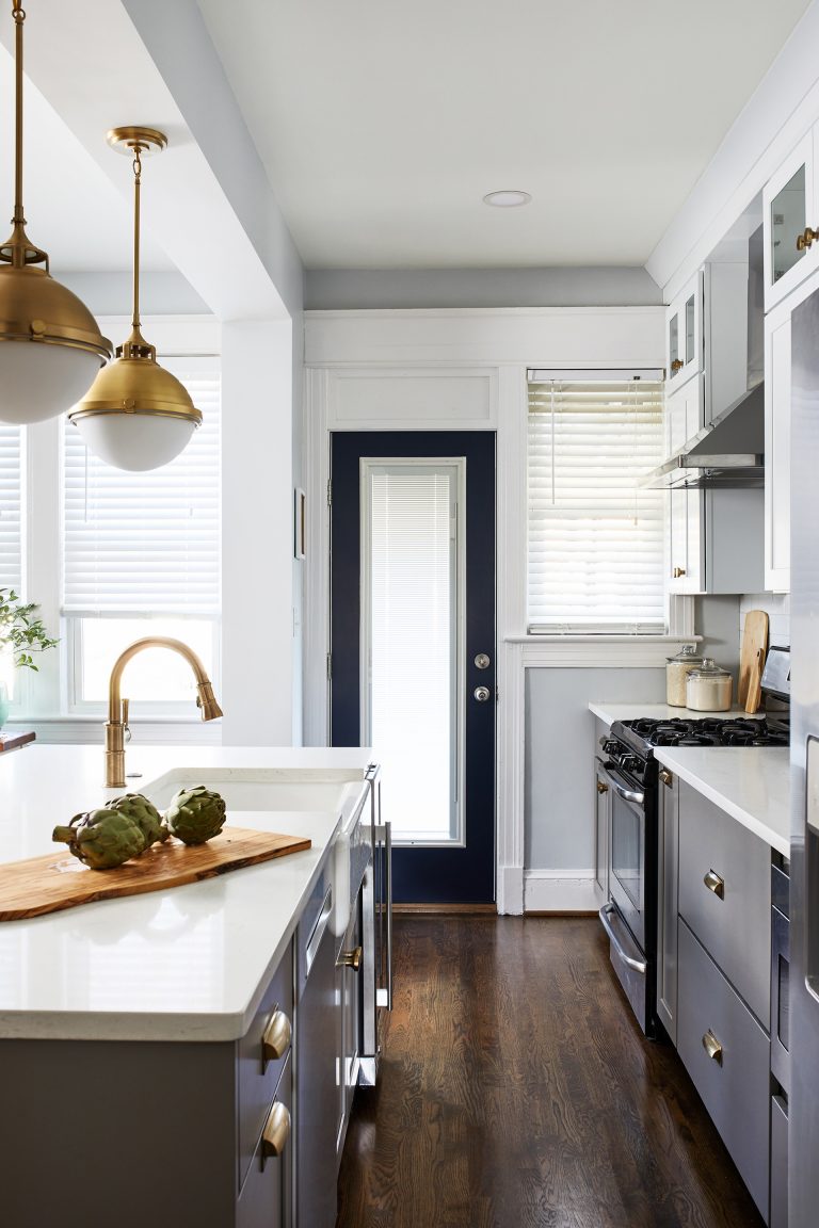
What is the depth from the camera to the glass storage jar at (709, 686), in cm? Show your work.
Edge pixels: (708, 658), (708, 714)
Physical size across the line of sight: about 21.0 cm
Size in the image = 714 - 658 = 56 px
Focal length: about 950 px
Depth = focal length * physical size / size in the image = 950 * 21.0 / 56 = 356.2 cm
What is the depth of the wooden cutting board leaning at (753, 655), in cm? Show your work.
Edge pixels: (758, 610), (747, 713)
Physical size across the line of sight: about 40.0 cm
Size in the image = sqrt((758 - 747)^2 + (713 - 610)^2) = 104 px
Depth = focal length * physical size / size in the image = 950 * 40.0 / 104 = 365.4 cm
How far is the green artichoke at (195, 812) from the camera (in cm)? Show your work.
Edge pixels: (164, 818), (226, 817)
Physical size across the line of sight: about 10.2 cm
Size in the image = sqrt((226 - 164)^2 + (818 - 817)^2) = 62 px
Depth = focal length * physical size / size in the image = 950 * 10.2 / 62 = 156.3 cm
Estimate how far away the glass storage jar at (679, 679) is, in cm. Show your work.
Edge pixels: (693, 645), (669, 706)
Physical size across the line of sight: about 26.3 cm
Size in the image = sqrt((693 - 669)^2 + (706 - 645)^2) = 66 px
Depth = focal length * physical size / size in the image = 950 * 26.3 / 66 = 378.6 cm
